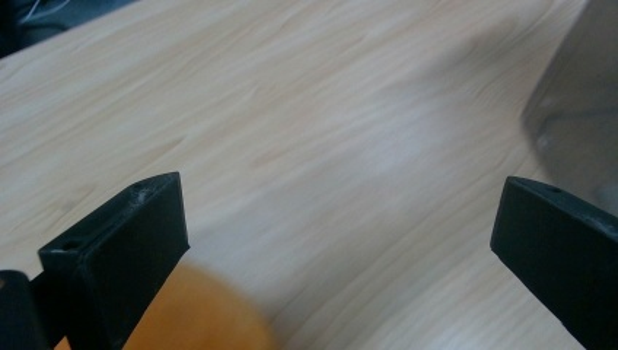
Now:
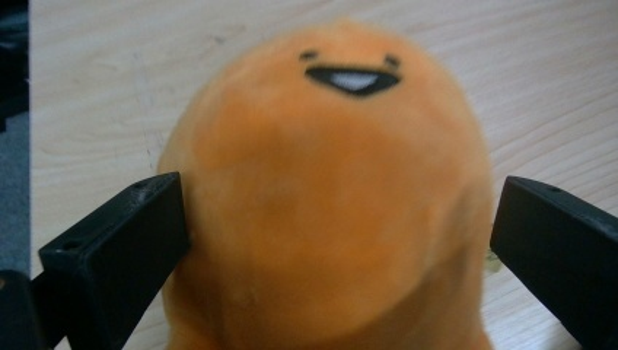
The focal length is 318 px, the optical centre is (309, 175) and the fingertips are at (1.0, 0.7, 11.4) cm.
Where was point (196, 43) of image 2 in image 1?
[43, 214]
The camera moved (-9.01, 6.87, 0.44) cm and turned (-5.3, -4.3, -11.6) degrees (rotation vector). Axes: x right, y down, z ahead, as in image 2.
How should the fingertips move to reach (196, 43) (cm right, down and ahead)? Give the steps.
In image 1: (43, 214)
Lens distortion: small
With the camera's turn undone = (43, 214) rotated by (5.3, 4.3, 11.6) degrees = (82, 134)
Disparity in x = 82 - 196 = -114 px
Pixels from centre = 82 - 309 = -227 px
Depth = (focal length * move right - pixels from centre * move ahead) / disparity = (318 * (-9.01) - (-227) * 0.44) / (-114) = (-2865.18 - (-99.88)) / (-114) = -2765.3 / (-114) = 24.3 cm
Right of the camera = (x - centre x) * depth / focal length = (196 - 309) * 24.3 / 318 = -8.6 cm
Down from the camera = (y - centre y) * depth / focal length = (43 - 175) * 24.3 / 318 = -10.1 cm
Offset = (right, down, depth) - fingertips = (-8.6, -10.1, 24.3) - (1.0, 0.7, 11.4) = (-9.6, -10.8, 12.9) cm
Between the fingers? no
